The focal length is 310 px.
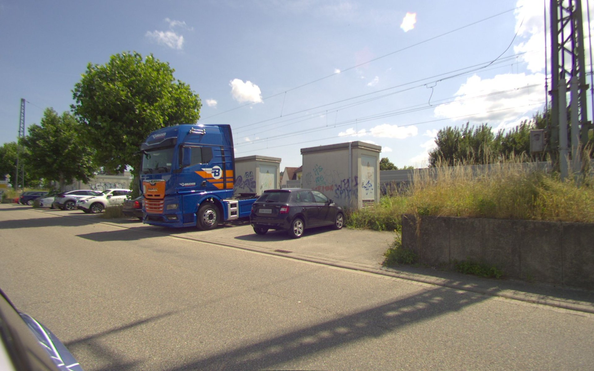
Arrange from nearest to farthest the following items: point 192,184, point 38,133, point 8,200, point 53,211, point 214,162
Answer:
point 192,184 < point 214,162 < point 53,211 < point 38,133 < point 8,200

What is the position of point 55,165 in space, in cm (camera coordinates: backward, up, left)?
(-2671, 160, 2050)

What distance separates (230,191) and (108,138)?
7463mm

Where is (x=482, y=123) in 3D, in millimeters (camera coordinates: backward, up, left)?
(-27752, 5309, -17115)

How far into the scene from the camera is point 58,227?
12.7 m

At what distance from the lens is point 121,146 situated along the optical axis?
604 inches

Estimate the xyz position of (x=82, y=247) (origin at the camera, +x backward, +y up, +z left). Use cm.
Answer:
(-817, -163, 556)

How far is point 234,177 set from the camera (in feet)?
39.4

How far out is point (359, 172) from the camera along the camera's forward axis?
12.2 m

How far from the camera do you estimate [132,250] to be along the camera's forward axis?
1545 centimetres

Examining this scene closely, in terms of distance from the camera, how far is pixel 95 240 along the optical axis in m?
9.13

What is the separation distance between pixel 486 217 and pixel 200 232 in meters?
8.64

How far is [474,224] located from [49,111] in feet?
112

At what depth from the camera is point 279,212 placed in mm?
8886

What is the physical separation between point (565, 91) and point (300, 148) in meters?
9.59

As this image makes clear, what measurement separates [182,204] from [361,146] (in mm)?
7058

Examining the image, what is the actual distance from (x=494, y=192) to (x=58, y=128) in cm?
3300

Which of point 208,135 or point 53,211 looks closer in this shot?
point 208,135

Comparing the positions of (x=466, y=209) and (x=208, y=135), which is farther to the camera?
(x=208, y=135)

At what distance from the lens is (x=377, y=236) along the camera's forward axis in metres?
9.07

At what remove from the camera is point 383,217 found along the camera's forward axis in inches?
431

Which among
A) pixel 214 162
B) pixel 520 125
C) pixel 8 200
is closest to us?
pixel 214 162

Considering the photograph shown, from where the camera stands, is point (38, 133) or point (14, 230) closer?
point (14, 230)
